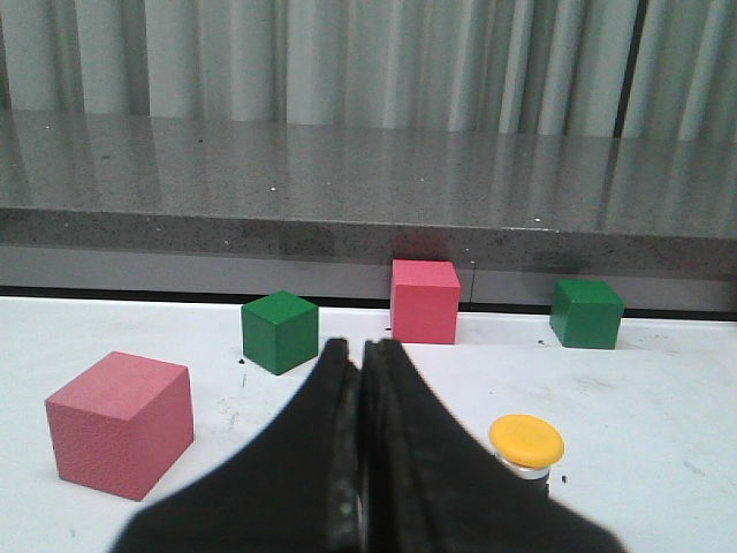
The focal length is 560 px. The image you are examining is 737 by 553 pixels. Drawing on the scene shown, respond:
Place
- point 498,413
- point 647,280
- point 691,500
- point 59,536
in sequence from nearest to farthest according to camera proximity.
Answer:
1. point 59,536
2. point 691,500
3. point 498,413
4. point 647,280

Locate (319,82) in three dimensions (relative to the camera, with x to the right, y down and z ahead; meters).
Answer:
(-0.091, -0.307, 1.029)

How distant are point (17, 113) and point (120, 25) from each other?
0.27 meters

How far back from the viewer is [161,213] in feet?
1.84

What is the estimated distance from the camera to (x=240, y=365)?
485mm

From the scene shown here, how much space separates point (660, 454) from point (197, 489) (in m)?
0.42

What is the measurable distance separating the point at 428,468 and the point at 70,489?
35.8cm

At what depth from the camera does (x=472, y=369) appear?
1.623ft

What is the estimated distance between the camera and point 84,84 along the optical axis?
1.08 metres

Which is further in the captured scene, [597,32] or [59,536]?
[597,32]

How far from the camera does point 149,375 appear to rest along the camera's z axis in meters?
0.36

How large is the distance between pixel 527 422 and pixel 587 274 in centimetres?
31.1

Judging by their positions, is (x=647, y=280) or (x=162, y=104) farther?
(x=162, y=104)

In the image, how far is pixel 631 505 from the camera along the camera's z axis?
1.168 ft

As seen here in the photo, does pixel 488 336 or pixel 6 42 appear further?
pixel 6 42

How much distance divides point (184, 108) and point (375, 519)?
1.11 metres

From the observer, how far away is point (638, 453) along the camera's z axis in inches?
15.82

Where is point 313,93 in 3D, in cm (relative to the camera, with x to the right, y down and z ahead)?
(-10.2, -28.9, 103.9)

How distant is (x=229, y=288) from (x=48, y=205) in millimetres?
194

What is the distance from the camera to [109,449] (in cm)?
33.3

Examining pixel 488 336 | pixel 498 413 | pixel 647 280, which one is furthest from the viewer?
pixel 647 280

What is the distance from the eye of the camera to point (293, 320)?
0.47 metres

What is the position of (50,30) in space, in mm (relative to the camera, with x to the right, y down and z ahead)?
(-595, -411, 1060)
